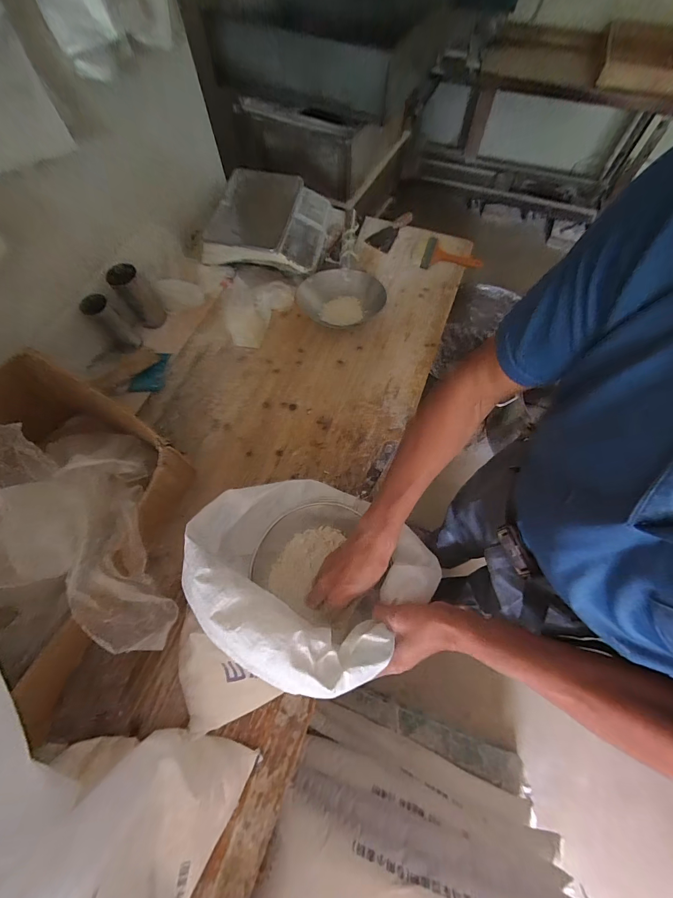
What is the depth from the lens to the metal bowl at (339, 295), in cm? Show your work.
Opposite edges: (295, 298), (386, 298)
Real size across the line of sight ≈ 25.3 cm
Size in pixels = 386 - 295 = 91 px
Focal length ≈ 340 px
Distance = focal length × real size / size in pixels = 340 × 25.3 / 91 = 94.5 cm
